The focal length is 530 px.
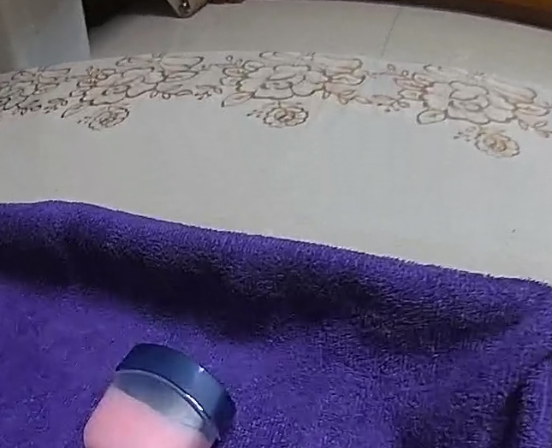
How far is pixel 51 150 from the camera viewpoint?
0.974 feet

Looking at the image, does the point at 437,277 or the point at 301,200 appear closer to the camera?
the point at 437,277

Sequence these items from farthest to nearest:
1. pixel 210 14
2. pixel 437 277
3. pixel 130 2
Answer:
pixel 130 2
pixel 210 14
pixel 437 277

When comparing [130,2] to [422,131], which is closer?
[422,131]

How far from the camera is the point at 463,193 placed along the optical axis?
0.226m

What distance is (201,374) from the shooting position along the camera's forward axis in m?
0.136

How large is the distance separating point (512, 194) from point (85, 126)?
0.244 meters

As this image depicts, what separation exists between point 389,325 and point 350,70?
0.753ft

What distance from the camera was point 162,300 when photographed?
0.170 meters

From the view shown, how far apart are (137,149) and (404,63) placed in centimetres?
17.9

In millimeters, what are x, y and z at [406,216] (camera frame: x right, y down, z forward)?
(54, -4, 216)

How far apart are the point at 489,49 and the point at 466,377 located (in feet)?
5.105

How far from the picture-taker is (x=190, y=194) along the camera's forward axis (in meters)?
0.241

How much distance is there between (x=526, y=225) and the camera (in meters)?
0.208

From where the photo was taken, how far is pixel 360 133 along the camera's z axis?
26.8cm

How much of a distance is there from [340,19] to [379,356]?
5.517ft

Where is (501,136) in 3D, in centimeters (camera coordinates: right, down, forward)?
(11.7, -5.3, 26.5)

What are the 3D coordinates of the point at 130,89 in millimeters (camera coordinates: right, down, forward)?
(-98, -96, 345)

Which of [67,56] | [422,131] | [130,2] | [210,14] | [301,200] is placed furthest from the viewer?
[130,2]

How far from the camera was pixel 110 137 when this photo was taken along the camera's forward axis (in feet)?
0.968

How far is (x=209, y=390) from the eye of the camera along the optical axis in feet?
0.438

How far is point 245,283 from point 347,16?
5.561 ft
